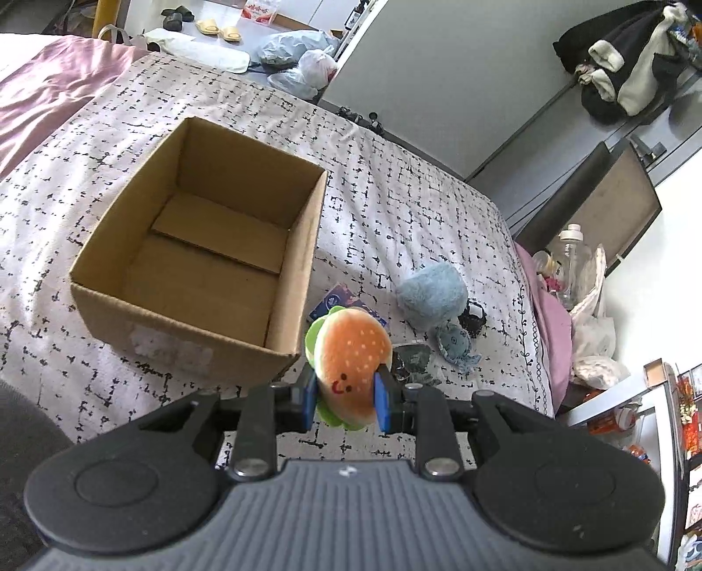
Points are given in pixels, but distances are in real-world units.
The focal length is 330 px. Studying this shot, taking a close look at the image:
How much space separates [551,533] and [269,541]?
1.84 inches

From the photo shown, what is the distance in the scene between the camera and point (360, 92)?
51.00 inches

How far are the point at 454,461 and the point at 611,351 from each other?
0.907 m

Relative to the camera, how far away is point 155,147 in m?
0.326

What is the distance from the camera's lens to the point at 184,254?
27.6cm

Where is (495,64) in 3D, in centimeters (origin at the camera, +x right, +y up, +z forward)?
(66.0, 102.1, 107.5)

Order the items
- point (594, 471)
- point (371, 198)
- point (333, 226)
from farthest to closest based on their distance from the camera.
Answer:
point (371, 198)
point (333, 226)
point (594, 471)

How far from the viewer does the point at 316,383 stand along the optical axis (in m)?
0.131

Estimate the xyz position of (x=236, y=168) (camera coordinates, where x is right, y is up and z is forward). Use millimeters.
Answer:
(-107, 123, 291)

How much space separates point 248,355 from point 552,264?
801 mm

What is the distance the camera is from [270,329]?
27.4cm

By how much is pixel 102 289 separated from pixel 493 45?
1.568 metres

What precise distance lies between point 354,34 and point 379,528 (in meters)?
1.720

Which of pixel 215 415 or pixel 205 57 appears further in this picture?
pixel 205 57

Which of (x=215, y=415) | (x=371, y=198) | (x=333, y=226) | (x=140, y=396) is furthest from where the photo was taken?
(x=371, y=198)

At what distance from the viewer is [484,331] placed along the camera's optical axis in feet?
1.512

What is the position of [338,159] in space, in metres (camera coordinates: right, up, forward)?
(-0.014, 0.215, 0.491)

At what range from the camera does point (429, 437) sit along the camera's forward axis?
7.2cm

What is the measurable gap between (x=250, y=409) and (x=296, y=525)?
0.045 meters

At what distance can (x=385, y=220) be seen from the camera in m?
0.466

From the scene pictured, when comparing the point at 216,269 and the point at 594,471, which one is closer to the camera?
the point at 594,471

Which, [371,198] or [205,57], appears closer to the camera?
[371,198]

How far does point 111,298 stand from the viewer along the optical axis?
145 mm
